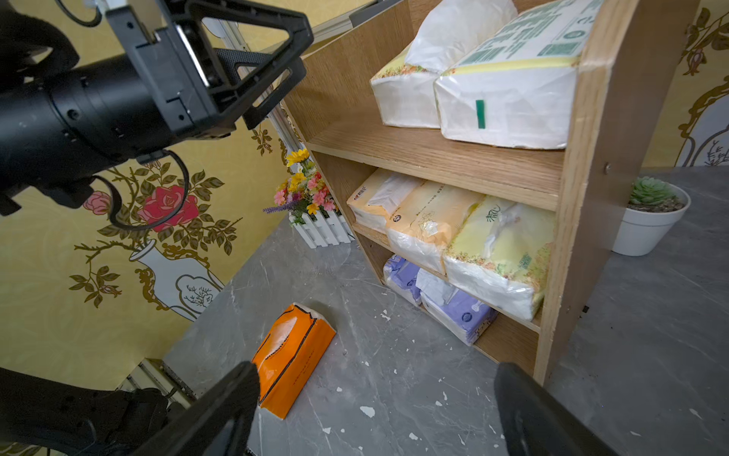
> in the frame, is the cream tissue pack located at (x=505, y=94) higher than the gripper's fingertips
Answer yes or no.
yes
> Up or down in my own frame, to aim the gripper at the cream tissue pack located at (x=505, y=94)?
up
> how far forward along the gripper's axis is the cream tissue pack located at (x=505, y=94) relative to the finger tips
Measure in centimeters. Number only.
12.0
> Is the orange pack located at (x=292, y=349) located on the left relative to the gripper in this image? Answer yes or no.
yes
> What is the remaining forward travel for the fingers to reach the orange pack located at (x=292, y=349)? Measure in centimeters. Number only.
23.7
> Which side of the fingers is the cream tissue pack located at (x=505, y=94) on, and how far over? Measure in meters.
0.083 right
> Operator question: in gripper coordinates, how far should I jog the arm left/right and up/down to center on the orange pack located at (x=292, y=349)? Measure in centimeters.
13.7 left, then 27.2 down
